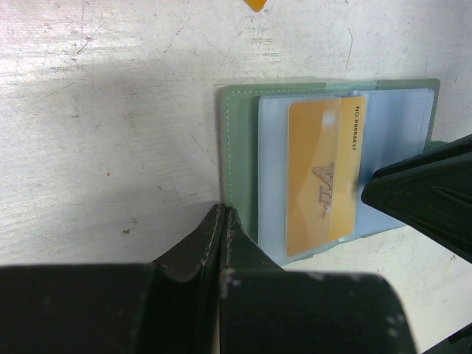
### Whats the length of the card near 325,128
8.5 centimetres

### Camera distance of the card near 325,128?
15.8 centimetres

